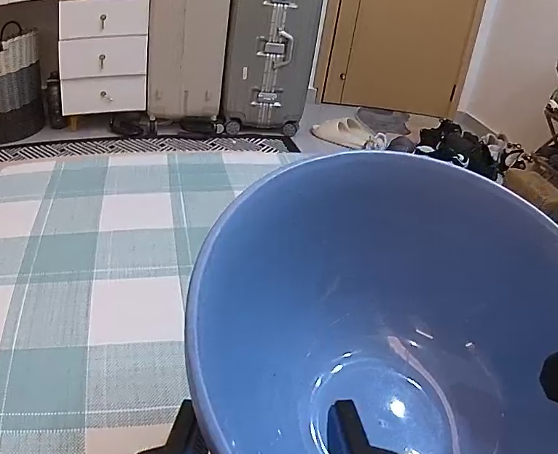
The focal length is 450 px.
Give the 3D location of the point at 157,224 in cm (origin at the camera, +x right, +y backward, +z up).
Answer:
(-15.7, -57.0, 0.5)

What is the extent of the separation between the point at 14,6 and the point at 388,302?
8.200ft

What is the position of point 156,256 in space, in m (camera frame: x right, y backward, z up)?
(-0.145, -0.517, -0.032)

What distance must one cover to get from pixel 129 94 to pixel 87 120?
0.34 metres

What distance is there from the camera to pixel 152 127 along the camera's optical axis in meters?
2.14

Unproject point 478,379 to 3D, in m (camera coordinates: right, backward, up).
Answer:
(0.102, -0.202, -0.074)

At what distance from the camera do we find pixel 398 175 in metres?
0.21

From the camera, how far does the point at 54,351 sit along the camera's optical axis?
378mm

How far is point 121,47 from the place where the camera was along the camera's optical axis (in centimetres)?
187.6

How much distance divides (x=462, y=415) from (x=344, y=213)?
11.5cm

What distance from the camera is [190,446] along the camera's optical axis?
0.10 meters

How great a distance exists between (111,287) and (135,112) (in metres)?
1.85

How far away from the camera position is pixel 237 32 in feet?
6.42

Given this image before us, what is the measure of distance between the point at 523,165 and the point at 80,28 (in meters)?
2.35

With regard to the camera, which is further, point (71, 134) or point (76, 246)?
point (71, 134)

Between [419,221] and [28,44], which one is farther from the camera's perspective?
[28,44]

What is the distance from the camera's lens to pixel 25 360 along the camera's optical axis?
36.3cm

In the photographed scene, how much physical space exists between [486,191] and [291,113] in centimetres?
212.7

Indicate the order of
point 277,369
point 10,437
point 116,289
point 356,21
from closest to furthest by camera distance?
point 277,369 → point 10,437 → point 116,289 → point 356,21

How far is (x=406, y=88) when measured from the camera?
296.9 cm

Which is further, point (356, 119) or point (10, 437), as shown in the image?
point (356, 119)

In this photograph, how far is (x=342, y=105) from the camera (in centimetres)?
290.8

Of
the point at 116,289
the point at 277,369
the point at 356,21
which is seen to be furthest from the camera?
the point at 356,21
